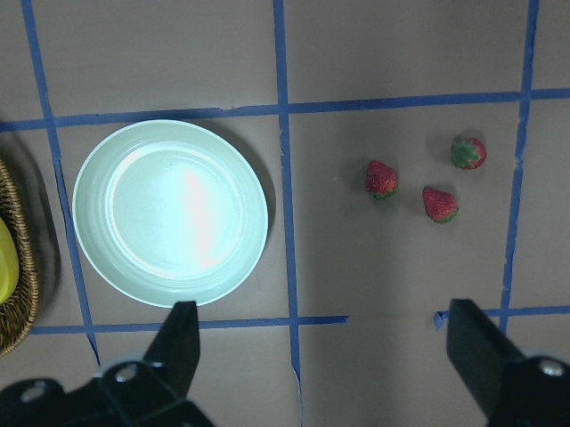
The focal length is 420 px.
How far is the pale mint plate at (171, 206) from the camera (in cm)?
43.1
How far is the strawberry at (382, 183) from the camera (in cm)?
42.0
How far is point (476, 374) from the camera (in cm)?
12.4
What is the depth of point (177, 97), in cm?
41.2
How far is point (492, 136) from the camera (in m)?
0.42
